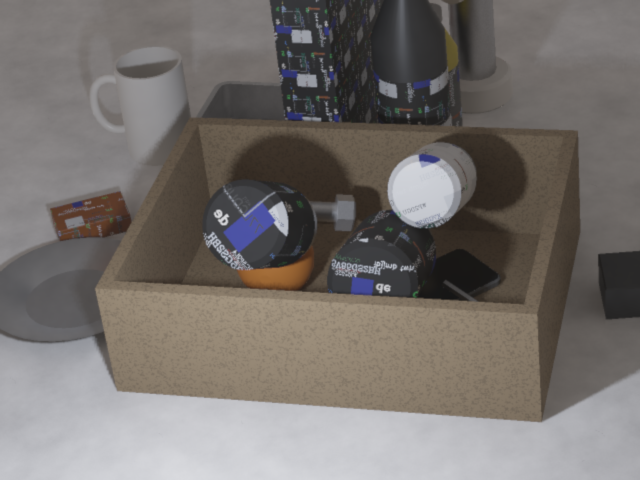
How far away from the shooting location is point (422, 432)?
1.61 metres

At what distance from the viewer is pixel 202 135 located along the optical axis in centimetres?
186.6

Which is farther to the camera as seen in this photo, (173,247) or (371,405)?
(173,247)

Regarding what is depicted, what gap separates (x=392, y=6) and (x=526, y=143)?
0.19m

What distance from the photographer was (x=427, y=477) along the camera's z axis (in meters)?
1.56

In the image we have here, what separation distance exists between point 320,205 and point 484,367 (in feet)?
0.92

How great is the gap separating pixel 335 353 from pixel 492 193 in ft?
0.99

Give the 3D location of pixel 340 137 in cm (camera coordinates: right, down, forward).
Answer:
(2.1, -10.3, 182.8)

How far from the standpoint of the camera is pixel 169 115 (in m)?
2.00

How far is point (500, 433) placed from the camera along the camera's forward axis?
1.60 metres

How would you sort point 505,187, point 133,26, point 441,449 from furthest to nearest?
point 133,26 → point 505,187 → point 441,449

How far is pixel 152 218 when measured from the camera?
1.74 metres

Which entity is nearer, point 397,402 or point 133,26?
point 397,402

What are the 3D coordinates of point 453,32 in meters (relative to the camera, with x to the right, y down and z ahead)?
(0.149, -0.232, 2.025)

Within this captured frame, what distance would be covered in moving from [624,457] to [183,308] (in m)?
0.41

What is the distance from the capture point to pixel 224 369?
5.433 feet

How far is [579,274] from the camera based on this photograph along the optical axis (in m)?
1.78
